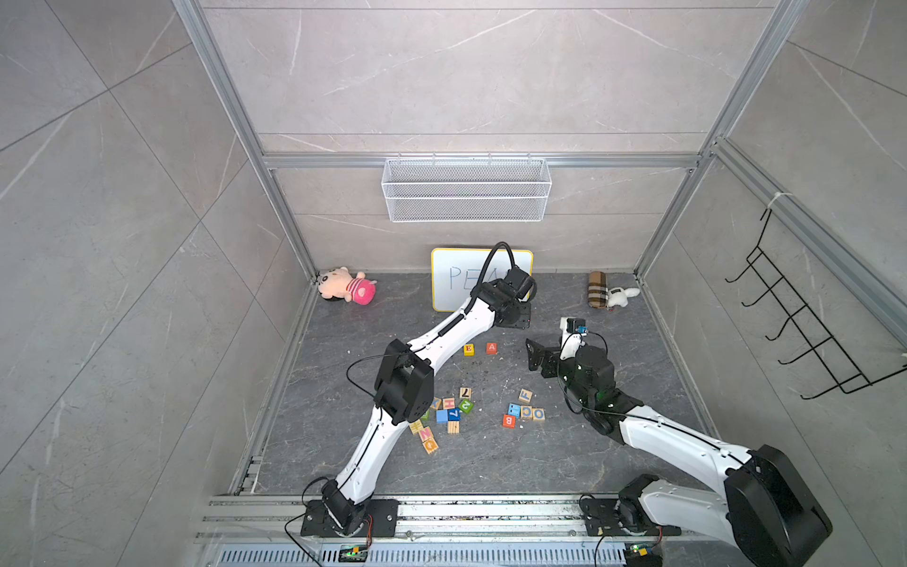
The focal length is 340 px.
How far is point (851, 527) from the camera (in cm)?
60.4
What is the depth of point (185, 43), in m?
0.703
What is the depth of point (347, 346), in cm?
104.1
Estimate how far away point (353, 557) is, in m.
0.733
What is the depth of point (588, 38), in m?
0.740
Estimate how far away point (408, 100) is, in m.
0.833
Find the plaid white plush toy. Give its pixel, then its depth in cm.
(599, 296), 111.9 cm
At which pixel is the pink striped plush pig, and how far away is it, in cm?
(334, 284), 110.0 cm
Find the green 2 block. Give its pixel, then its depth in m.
(466, 406), 0.906 m
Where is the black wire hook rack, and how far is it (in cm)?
(849, 375), 59.5 cm
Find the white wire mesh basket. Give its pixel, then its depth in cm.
(413, 195), 95.5 cm
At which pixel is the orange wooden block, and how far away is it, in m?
(430, 445), 0.842 m
